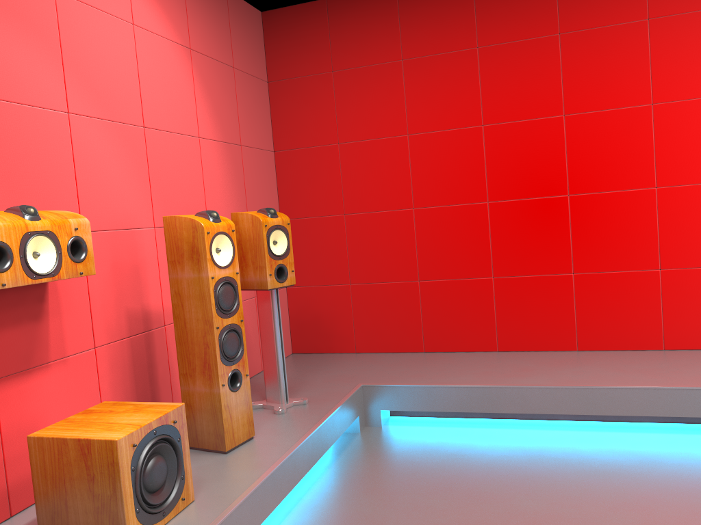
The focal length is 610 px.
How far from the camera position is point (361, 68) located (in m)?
4.17

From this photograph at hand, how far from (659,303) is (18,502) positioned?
3.51m

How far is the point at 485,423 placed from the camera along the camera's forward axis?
3.43m

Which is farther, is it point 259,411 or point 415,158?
point 415,158

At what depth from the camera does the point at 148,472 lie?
196 cm

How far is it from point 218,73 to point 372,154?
3.78ft

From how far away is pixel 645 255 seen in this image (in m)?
3.72

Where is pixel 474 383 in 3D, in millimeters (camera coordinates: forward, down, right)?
(3372, 671, 686)

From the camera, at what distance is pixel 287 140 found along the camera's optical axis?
439 cm

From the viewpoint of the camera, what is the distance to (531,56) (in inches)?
150

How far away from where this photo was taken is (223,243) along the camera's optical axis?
105 inches

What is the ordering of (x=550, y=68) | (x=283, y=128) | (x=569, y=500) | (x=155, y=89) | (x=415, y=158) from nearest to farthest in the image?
(x=569, y=500), (x=155, y=89), (x=550, y=68), (x=415, y=158), (x=283, y=128)

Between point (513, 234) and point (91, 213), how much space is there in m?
2.56

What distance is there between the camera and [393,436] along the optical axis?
335cm

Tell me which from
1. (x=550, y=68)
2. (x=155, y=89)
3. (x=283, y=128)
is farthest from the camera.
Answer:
(x=283, y=128)

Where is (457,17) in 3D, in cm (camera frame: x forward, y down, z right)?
(394, -159, 70)

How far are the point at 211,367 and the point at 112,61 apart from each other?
149 cm

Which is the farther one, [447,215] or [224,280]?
[447,215]

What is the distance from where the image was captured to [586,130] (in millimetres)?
3761

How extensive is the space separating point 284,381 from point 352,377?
0.64 metres

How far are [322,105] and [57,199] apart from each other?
7.37ft

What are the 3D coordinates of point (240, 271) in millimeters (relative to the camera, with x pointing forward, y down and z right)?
(3177, 45, -575)

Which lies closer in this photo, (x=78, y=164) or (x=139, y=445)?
(x=139, y=445)
